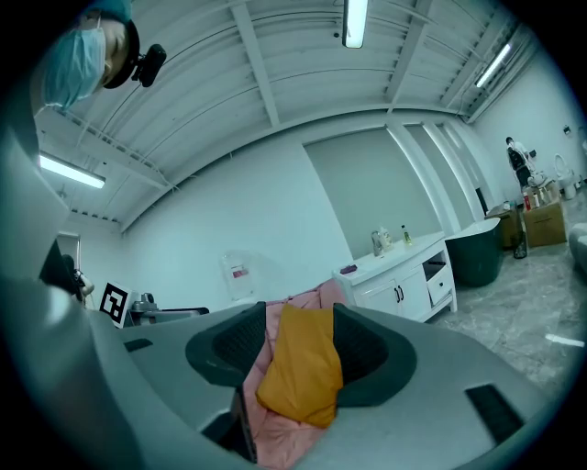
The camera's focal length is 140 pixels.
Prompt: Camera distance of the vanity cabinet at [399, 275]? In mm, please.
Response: Estimated at 885 mm.

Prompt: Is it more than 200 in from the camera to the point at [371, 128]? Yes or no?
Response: no

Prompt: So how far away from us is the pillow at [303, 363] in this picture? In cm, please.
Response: It's roughly 43.9 cm from the lens.

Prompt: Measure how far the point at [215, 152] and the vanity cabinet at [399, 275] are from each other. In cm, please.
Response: About 247.9 cm apart.

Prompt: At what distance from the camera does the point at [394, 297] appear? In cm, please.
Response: Somewhere near 86.9 cm.

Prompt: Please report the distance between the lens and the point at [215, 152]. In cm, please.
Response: It's roughly 159.0 cm from the lens.

